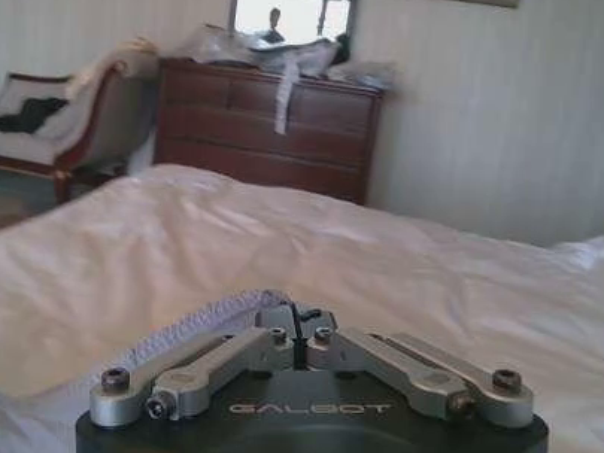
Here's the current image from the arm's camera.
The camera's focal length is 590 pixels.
camera to point (163, 319) distance pls
A) 3.29 m
B) 1.56 m
C) 6.94 m
D) 0.74 m
D)
I wonder if point (574, 350) is further away from the camera than point (557, 70).
A) Yes
B) No
B)
please estimate depth for point (346, 3)
A) 1.64 m
B) 3.20 m
B)
What distance is point (570, 11) from the camera at?
A) 3.08 m
B) 4.42 m
A)
How far away from the viewer does point (330, 201) sit?
A) 13.81 m
B) 1.49 m
C) 6.57 m
D) 3.13 m
B)
